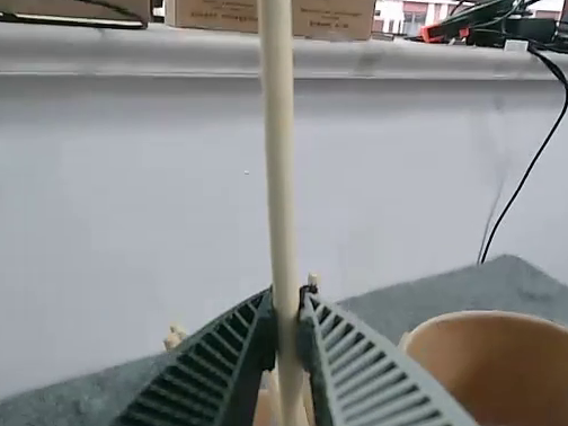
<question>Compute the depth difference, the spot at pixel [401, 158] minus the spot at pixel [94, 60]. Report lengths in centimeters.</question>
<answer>21.2 centimetres</answer>
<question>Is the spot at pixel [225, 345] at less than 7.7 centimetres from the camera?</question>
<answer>Nope</answer>
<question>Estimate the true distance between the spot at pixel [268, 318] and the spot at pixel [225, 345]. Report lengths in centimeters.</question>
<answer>1.7 centimetres</answer>
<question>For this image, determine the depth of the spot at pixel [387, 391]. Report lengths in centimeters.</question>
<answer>9.1 centimetres</answer>
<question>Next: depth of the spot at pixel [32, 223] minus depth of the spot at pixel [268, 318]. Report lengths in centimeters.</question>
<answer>23.6 centimetres</answer>
